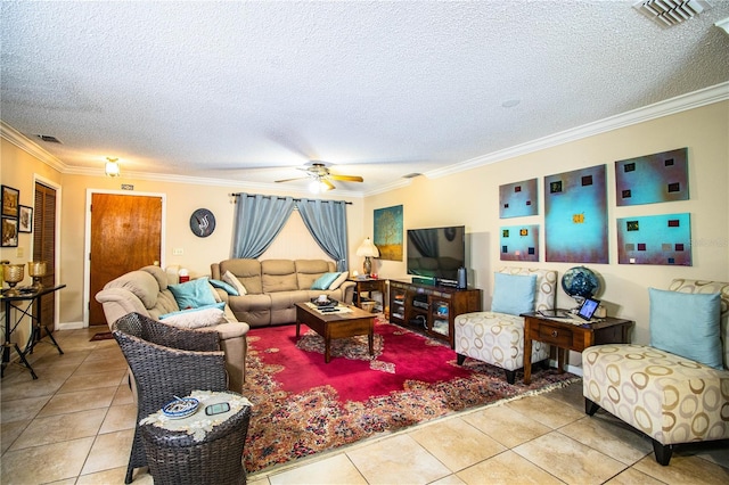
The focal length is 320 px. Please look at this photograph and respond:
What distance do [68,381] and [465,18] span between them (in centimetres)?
420

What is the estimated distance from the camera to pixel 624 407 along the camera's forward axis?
204 centimetres

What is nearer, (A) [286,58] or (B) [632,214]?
(A) [286,58]

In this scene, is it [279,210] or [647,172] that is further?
[279,210]

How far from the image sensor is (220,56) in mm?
1970

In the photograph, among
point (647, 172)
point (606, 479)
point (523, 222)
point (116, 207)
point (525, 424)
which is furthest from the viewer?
point (116, 207)

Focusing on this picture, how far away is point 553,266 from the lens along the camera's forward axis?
3.37 metres

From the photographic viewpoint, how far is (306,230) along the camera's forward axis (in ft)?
21.2

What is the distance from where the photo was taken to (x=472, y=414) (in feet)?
7.89

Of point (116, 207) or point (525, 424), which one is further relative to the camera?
point (116, 207)

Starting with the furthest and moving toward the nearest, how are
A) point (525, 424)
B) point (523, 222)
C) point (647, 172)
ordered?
point (523, 222), point (647, 172), point (525, 424)

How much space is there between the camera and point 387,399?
2623 millimetres

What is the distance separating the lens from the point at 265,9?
5.17ft

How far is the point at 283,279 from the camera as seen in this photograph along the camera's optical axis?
18.9ft

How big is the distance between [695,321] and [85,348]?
19.2 ft

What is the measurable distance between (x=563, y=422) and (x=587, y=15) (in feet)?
8.33

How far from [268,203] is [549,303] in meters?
4.80

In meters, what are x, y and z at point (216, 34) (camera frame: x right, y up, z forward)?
(-0.80, 1.13, 1.76)

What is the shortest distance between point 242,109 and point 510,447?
3.17m

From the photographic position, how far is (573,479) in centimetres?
175

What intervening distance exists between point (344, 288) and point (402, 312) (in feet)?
3.84

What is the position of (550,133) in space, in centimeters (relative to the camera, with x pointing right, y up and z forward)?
(189, 110, 329)

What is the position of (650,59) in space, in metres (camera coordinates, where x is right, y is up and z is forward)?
(1.77, 1.13, 2.01)
